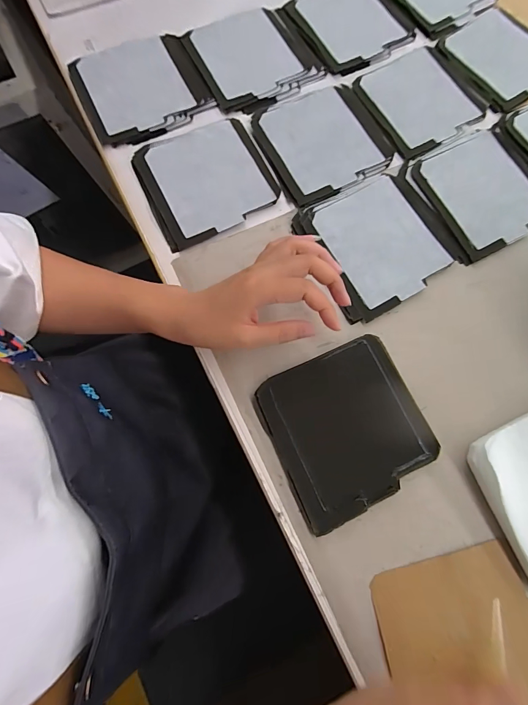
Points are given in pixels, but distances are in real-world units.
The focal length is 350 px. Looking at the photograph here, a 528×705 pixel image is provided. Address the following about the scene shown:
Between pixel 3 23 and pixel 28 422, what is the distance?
2.453 ft

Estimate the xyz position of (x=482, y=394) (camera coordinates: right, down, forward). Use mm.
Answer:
(219, 41, 316)

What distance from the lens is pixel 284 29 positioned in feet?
1.442

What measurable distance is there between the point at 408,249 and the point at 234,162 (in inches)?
8.71

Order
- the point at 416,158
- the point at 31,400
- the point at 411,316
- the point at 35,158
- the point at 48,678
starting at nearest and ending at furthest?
the point at 48,678
the point at 31,400
the point at 411,316
the point at 416,158
the point at 35,158

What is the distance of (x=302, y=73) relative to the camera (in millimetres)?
423

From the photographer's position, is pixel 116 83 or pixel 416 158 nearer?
pixel 416 158

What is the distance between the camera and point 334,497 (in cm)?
30.1

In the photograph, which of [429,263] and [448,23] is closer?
[429,263]

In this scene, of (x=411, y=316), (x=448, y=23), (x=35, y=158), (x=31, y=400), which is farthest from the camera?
(x=35, y=158)

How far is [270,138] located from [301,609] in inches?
22.98

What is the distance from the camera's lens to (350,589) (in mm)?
291

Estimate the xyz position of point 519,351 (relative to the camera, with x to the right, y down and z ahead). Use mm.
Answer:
(265, -1, 320)

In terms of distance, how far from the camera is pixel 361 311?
1.128 ft

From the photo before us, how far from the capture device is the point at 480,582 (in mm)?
271

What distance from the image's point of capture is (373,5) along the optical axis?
1.423 feet

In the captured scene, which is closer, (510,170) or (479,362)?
(479,362)

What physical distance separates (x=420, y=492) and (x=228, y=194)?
360 millimetres

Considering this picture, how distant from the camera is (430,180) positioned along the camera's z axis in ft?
1.204

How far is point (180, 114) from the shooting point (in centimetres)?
42.5

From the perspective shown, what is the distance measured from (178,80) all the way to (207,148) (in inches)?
4.14

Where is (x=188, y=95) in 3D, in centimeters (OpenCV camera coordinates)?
(-8.1, -30.6, 42.6)

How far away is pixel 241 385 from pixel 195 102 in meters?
0.343
